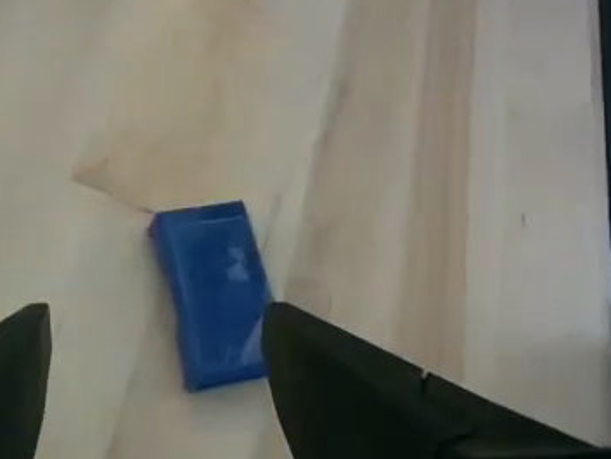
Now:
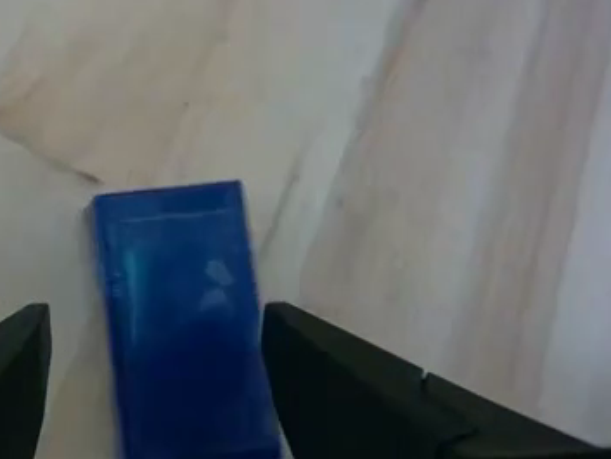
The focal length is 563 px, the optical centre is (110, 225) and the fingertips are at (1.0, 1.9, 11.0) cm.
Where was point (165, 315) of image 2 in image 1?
[207, 286]
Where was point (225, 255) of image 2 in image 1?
[241, 245]
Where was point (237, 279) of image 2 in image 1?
[251, 261]
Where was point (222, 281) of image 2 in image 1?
[241, 260]
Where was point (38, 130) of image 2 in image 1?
[113, 182]
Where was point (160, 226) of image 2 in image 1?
[197, 229]
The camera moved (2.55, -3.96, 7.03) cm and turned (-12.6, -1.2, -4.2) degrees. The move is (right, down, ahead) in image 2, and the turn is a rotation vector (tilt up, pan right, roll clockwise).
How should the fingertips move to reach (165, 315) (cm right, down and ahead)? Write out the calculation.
In image 1: (207, 286)
Lens distortion: small
Without the rotation = (207, 286) rotated by (12.6, 1.2, 4.2) degrees = (219, 169)
Parallax in y = 169 - 315 = -146 px
Pixels from centre = 169 - 225 = -56 px
Depth = (focal length × move down - pixels from centre × move ahead) / parallax = (563 × (-3.96) - (-56) × 7.03) / (-146) = (-2229.48 - (-393.68)) / (-146) = -1835.8 / (-146) = 12.6 cm
Right of the camera = (x - centre x) × depth / focal length = (165 - 110) × 12.6 / 563 = 1.2 cm
Down from the camera = (y - centre y) × depth / focal length = (315 - 225) × 12.6 / 563 = 2.0 cm
Offset = (right, down, depth) - fingertips = (1.2, 2.0, 12.6) - (1.0, 1.9, 11.0) = (0.2, 0.1, 1.6) cm
If I closed now, would that point be between the fingertips? no
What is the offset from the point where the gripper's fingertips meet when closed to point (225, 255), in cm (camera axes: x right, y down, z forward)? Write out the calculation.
In image 1: (241, 245)
Lens distortion: small
Without the rotation = (241, 245) rotated by (12.6, 1.2, 4.2) degrees = (258, 130)
Parallax in y = 130 - 255 = -125 px
Pixels from centre = 130 - 225 = -95 px
Depth = (focal length × move down - pixels from centre × move ahead) / parallax = (563 × (-3.96) - (-95) × 7.03) / (-125) = (-2229.48 - (-667.85)) / (-125) = -1561.63 / (-125) = 12.5 cm
Right of the camera = (x - centre x) × depth / focal length = (225 - 110) × 12.5 / 563 = 2.6 cm
Down from the camera = (y - centre y) × depth / focal length = (255 - 225) × 12.5 / 563 = 0.7 cm
Offset = (right, down, depth) - fingertips = (2.6, 0.7, 12.5) - (1.0, 1.9, 11.0) = (1.6, -1.2, 1.5) cm
If I closed now, would that point be between the fingertips? no
